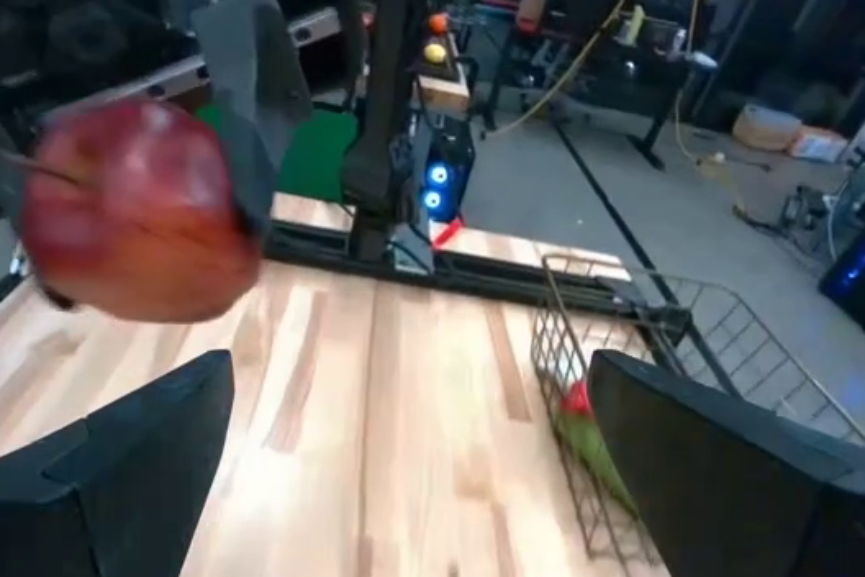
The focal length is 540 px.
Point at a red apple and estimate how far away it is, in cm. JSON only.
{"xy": [141, 248], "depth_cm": 14.2}
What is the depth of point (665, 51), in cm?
354.4
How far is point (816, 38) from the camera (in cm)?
400.3
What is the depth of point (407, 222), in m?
0.625
